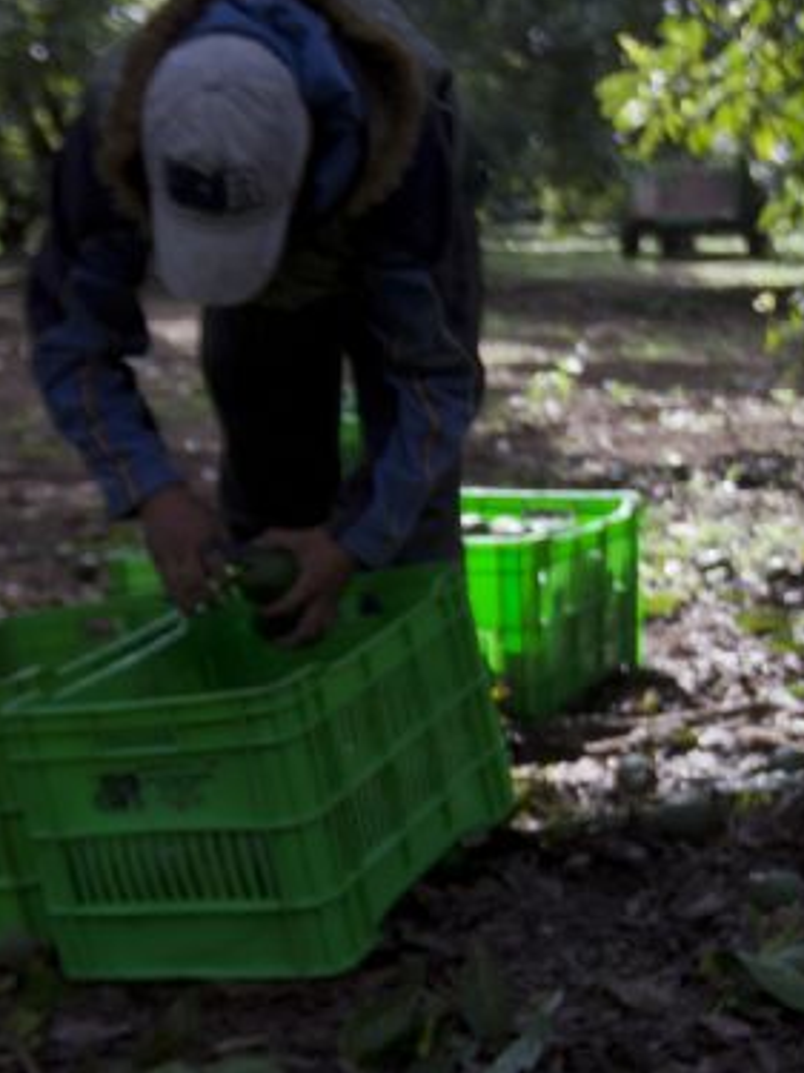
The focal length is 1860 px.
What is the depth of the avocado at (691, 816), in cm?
297.1
